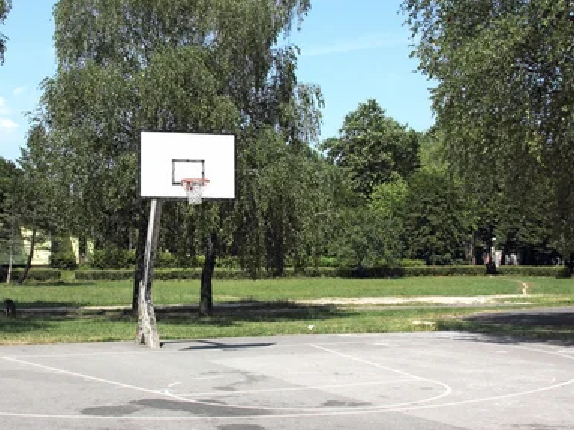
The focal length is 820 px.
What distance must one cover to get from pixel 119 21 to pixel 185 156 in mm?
9362

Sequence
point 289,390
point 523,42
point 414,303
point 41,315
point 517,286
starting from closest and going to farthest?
point 289,390 → point 523,42 → point 41,315 → point 414,303 → point 517,286

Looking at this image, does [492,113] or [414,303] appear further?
[414,303]

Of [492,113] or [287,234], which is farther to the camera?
[287,234]

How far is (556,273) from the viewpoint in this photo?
70.4 m

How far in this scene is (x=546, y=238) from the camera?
78698 mm

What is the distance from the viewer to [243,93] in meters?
28.2

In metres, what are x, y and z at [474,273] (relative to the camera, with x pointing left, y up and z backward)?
(-16.46, -5.13, -73.68)

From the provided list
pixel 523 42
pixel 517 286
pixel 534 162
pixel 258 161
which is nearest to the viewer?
pixel 523 42

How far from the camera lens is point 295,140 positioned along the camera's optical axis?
1130 inches

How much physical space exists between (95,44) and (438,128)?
39.6 ft

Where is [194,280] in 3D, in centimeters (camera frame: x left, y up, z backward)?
(698, -495, -6132)

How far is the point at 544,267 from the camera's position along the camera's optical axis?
7389 cm

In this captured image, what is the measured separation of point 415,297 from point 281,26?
66.8 ft

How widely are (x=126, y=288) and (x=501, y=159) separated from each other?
112 ft

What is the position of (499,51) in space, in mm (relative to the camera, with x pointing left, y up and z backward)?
(-4620, 3561, -18090)

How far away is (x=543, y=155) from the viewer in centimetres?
1998

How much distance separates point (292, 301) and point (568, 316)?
1337 cm

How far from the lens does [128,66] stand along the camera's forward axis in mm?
26759

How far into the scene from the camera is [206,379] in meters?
13.8

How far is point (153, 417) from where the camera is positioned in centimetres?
1020

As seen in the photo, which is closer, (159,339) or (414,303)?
(159,339)

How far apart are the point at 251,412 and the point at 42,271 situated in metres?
54.3
